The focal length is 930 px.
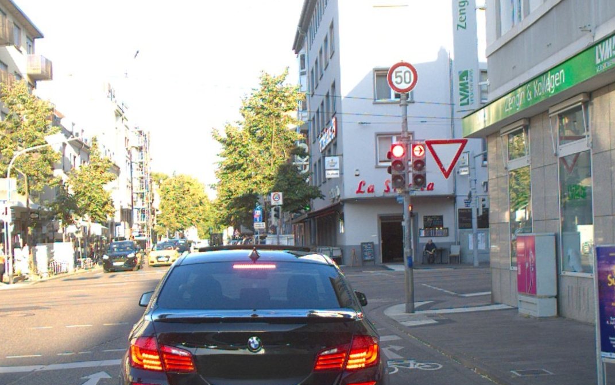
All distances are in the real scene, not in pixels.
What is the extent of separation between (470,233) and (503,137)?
29692mm

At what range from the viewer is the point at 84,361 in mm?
12145

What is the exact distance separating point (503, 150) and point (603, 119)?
4.54 metres

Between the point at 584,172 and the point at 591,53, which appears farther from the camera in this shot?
the point at 584,172

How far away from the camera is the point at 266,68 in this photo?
50120 millimetres

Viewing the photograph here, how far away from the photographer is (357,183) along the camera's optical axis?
154 feet

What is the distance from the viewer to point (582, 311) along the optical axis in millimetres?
14312

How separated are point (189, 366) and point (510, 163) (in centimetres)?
1327

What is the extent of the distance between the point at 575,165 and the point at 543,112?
2468 mm

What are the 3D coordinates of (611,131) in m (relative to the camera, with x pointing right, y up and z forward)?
(4.21, 0.80, 13.06)

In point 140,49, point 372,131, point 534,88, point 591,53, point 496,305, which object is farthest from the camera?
point 372,131

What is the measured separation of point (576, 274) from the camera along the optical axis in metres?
14.7

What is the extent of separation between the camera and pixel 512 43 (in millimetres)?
17916

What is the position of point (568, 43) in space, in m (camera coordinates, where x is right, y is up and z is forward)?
(4.10, 2.22, 14.84)

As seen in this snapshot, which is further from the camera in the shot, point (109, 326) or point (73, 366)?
point (109, 326)

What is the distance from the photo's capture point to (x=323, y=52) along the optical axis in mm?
56224

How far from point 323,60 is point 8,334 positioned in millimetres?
42402

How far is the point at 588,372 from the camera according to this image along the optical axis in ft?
30.5

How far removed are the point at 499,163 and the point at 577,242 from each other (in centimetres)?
324

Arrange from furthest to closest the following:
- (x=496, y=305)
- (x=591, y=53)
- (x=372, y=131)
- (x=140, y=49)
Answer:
(x=372, y=131)
(x=140, y=49)
(x=496, y=305)
(x=591, y=53)

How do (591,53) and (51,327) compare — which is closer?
(591,53)

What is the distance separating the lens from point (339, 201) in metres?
49.7

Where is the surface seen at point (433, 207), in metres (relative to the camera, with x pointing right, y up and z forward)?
(6.40, -0.76, 47.27)
